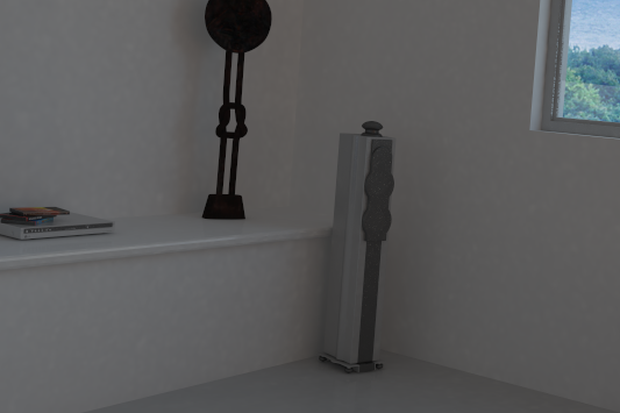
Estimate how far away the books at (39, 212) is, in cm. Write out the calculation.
Opposite edges: (9, 211), (70, 211)
Actual span: about 24.7 cm
Span in the image = 70 - 9 = 61 px
Focal length: about 1030 px
Distance = focal length * actual span / span in the image = 1030 * 24.7 / 61 = 417.1 cm
